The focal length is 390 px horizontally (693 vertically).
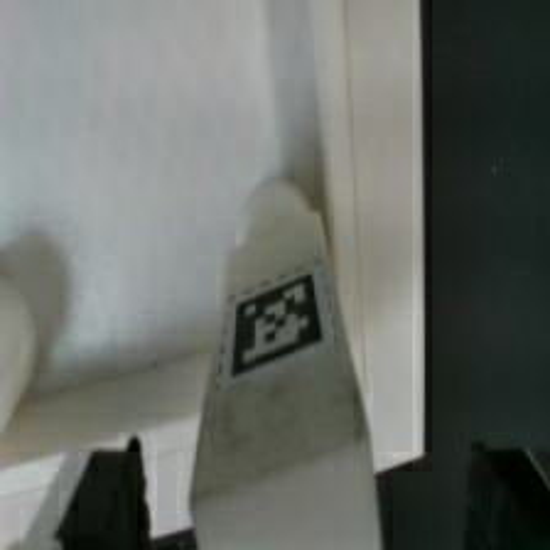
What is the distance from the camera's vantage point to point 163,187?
145 millimetres

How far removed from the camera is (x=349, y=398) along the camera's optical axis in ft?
0.222

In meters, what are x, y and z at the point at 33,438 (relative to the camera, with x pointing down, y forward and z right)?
(0.036, 0.150, -0.095)

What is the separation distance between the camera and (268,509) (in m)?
0.064

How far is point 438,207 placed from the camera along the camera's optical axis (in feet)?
0.501

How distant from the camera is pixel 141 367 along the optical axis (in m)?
0.161

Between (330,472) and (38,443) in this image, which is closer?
(330,472)

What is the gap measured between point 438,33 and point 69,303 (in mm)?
150

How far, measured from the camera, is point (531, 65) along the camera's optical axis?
5.60 inches

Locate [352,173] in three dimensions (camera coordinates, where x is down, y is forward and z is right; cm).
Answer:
(-1.7, 12.0, 2.3)

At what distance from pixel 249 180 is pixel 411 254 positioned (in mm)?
60

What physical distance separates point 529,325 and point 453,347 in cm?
3.3

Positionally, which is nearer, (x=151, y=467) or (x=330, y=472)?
(x=330, y=472)

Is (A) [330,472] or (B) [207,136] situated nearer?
(A) [330,472]

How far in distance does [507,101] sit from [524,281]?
0.045 meters

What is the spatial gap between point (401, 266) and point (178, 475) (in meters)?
0.090

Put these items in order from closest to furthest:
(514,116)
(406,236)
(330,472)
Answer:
(330,472) → (406,236) → (514,116)

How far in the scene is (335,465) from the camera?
0.204 ft

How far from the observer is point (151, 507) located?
0.145m

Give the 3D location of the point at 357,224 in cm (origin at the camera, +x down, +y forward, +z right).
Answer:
(-0.8, 12.4, 2.5)

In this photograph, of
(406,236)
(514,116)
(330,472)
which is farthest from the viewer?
(514,116)

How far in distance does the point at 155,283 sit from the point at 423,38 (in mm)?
112

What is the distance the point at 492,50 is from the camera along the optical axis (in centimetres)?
14.0
